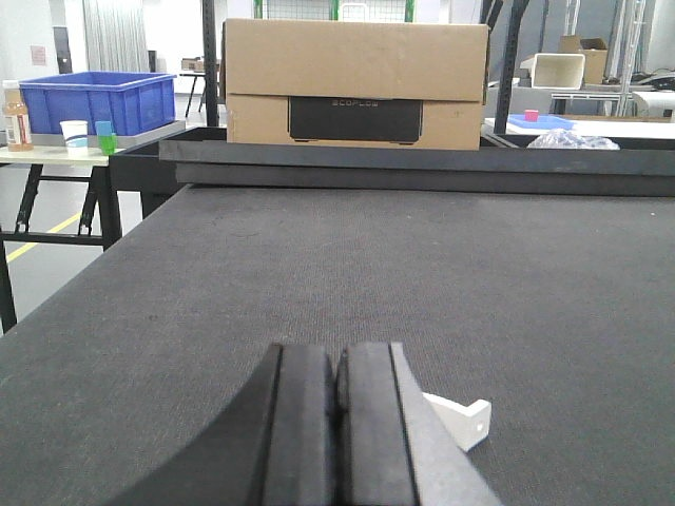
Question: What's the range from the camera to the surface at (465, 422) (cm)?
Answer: ~32.4 cm

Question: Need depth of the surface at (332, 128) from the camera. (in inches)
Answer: ~37.0 in

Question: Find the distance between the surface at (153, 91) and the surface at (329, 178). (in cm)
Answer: ~87.8 cm

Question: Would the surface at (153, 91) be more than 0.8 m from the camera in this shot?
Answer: yes

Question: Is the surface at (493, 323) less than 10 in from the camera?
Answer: no

